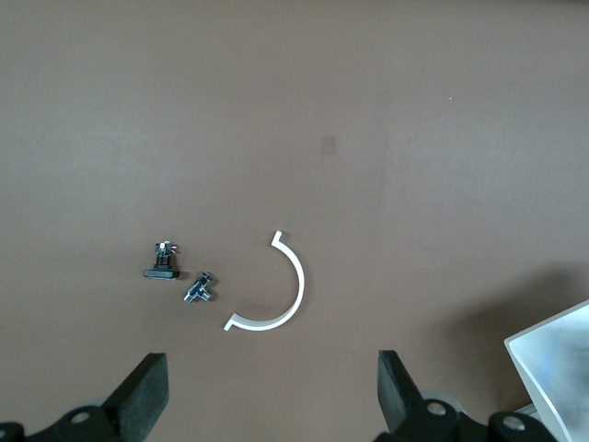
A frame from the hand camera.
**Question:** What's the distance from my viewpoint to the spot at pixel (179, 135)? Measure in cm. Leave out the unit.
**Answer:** 60.8

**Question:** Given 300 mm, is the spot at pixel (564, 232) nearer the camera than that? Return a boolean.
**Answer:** False

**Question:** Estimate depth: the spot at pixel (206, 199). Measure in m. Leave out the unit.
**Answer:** 0.615

